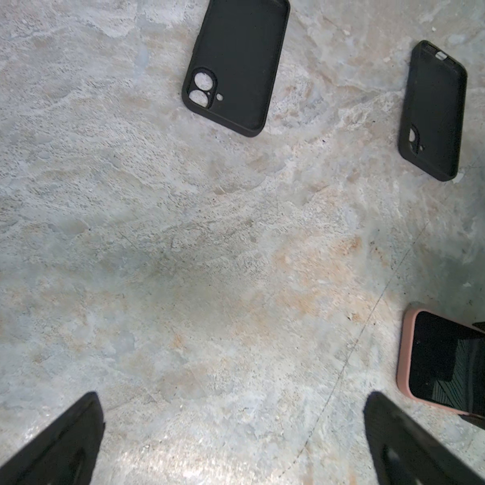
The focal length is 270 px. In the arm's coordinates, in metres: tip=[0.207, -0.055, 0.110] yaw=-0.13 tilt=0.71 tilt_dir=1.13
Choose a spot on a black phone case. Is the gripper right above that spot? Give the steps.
Black phone case: pixel (238, 46)
Going straight down, the gripper lands at: (190, 356)
Gap right in the picture ≈ 0.037 m
Gap up in the picture ≈ 0.251 m
Picture right, in the arm's axes = (cos(yaw), sin(yaw)) = (cos(-0.13), sin(-0.13)) = (0.992, -0.130)
Picture up, in the arm's axes = (-sin(yaw), cos(yaw)) = (0.130, 0.992)
Move = gap right × picture right + gap up × picture up = 0.037 × (0.992, -0.130) + 0.251 × (0.130, 0.992) = (0.069, 0.244) m
Target = tip + move = (0.207, -0.055) + (0.069, 0.244) = (0.276, 0.189) m
Length of the move = √(0.069² + 0.244²) = 0.254 m
Lined up (within 0.02 m)? 0.254 ≥ 0.02, so no
